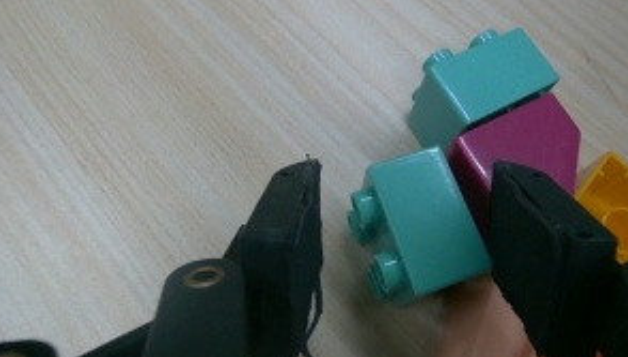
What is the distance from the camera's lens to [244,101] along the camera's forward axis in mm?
150

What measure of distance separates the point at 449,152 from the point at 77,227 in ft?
0.339

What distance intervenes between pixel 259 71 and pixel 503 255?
0.101 meters

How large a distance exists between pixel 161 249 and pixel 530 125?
0.342ft

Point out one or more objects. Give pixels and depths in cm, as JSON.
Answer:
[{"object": "magenta brick", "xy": [524, 140], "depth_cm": 11.0}, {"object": "teal brick", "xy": [428, 221], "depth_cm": 10.3}]

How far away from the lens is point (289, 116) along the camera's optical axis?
0.148m

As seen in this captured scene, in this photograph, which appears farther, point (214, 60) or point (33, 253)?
point (214, 60)

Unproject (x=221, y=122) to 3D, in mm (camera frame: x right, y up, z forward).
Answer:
(-28, 17, 148)

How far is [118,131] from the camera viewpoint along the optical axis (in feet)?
0.482

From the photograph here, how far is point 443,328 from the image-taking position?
0.122 meters

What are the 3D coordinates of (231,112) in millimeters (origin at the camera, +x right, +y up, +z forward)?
(-25, 21, 149)

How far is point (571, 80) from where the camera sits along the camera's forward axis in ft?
0.501

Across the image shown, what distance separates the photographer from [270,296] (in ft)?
0.234

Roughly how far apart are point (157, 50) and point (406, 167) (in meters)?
0.097

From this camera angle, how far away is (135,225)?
0.137 metres

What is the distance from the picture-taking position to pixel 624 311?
5.8cm

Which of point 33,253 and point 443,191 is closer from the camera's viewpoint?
point 443,191

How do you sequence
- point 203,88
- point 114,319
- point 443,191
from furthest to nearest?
point 203,88 → point 114,319 → point 443,191
